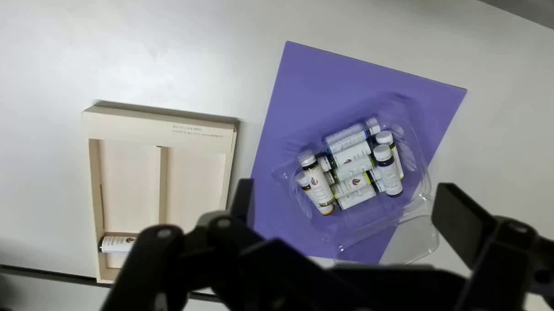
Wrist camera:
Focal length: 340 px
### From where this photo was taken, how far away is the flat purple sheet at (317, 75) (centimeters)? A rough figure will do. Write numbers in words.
forty-three centimetres

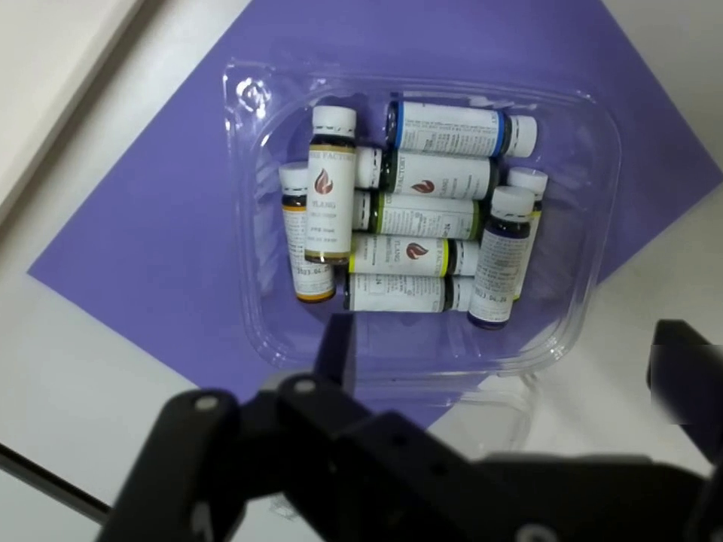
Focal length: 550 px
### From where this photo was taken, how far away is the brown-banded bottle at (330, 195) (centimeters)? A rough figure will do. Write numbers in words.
twenty-eight centimetres

